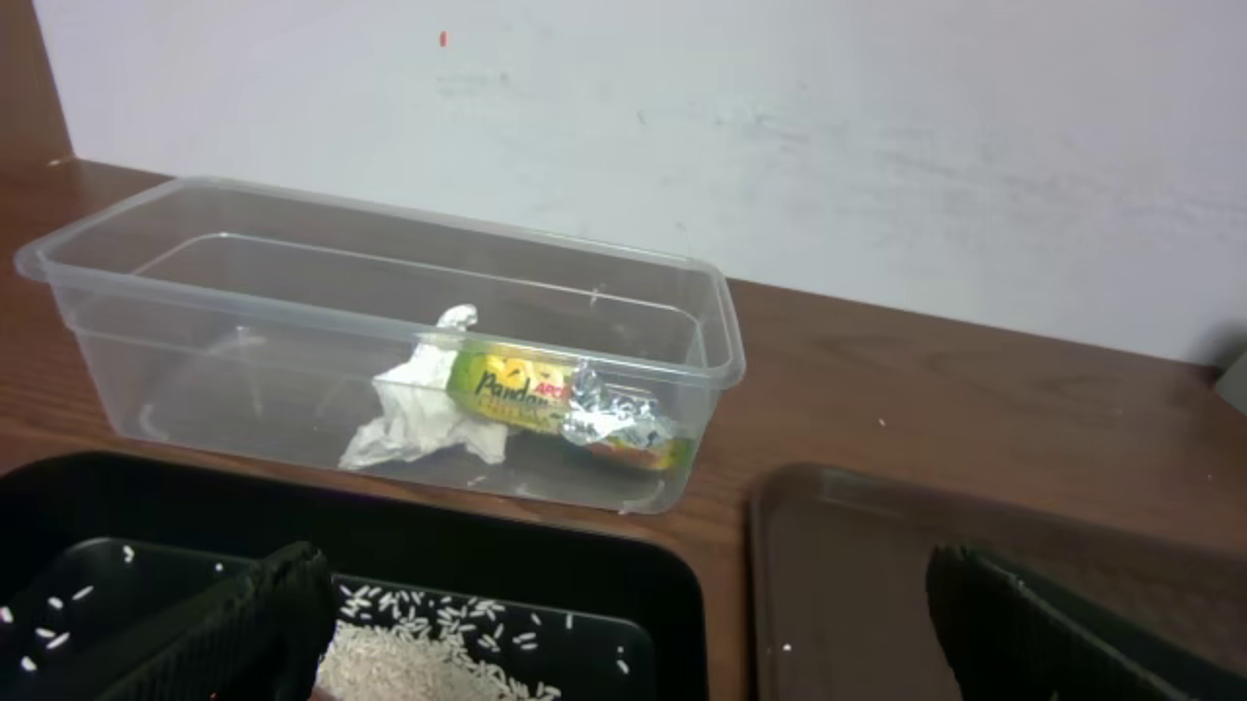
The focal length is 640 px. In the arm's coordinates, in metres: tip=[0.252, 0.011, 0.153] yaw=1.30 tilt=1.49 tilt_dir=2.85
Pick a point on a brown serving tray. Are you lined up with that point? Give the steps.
Brown serving tray: pixel (846, 526)
Going straight down, the gripper lands: below the image
Offset right in the image: about 0.155 m
Offset up in the image: about 0.186 m
Image right, in the arm's axes = (cos(yaw), sin(yaw)) = (cos(1.30), sin(1.30)) = (0.267, 0.964)
Image up, in the arm's axes = (-sin(yaw), cos(yaw)) = (-0.964, 0.267)
Move = offset right * image right + offset up * image up = 0.155 * (0.267, 0.964) + 0.186 * (-0.964, 0.267) = (-0.138, 0.199) m
Goal = tip + move = (0.252, 0.011) + (-0.138, 0.199) = (0.114, 0.210) m
Distance to move = sqrt((-0.138)^2 + 0.199^2) = 0.242 m
Lined up (within 0.02 m)? 0.242 >= 0.02, so no
